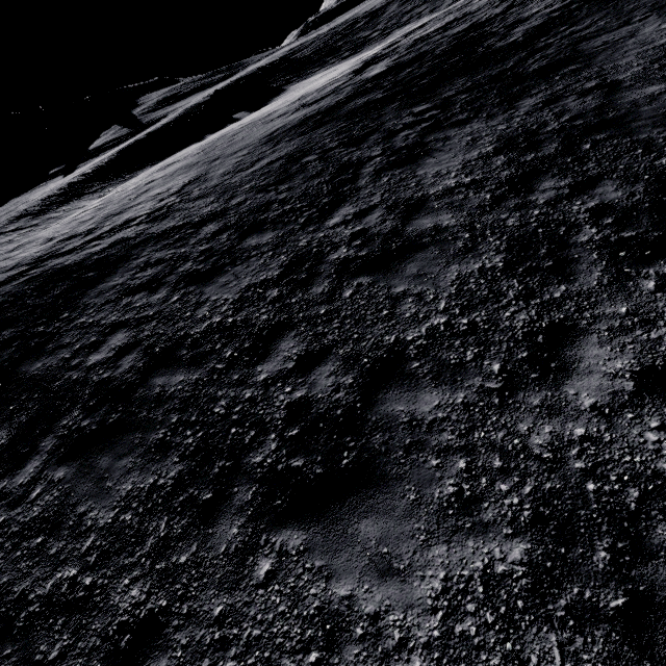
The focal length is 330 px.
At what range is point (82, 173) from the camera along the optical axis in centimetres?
2447

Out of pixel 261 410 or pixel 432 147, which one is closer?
pixel 261 410

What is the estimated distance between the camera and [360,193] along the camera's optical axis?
8297mm

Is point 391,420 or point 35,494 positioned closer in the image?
point 391,420

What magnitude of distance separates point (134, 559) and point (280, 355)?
3.14m

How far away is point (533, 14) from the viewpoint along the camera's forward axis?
13250mm

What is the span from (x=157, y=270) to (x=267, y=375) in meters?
5.56

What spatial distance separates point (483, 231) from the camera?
5965 millimetres

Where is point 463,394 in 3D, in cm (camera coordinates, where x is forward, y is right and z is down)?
(408, 160, 76)

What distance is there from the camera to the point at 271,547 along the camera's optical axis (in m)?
3.64

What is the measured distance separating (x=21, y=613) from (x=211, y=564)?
100 inches

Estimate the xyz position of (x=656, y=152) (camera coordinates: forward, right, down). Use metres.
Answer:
(6.06, 5.88, -3.28)

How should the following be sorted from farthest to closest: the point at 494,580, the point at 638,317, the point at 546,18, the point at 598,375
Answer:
the point at 546,18 > the point at 638,317 > the point at 598,375 > the point at 494,580

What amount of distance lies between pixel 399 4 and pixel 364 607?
51.1 m

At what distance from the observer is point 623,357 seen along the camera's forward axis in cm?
383

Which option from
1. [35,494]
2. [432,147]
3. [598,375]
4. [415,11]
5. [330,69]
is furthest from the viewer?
[415,11]

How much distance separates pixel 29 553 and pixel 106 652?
2.03 meters

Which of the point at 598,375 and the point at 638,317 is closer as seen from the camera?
the point at 598,375

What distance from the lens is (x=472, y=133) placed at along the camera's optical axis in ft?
28.0

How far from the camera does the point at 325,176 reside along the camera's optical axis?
9.56 m

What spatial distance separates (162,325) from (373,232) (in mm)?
4791

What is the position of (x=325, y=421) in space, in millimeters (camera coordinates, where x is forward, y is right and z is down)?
(4391, -103, 1173)

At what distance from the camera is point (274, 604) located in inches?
130
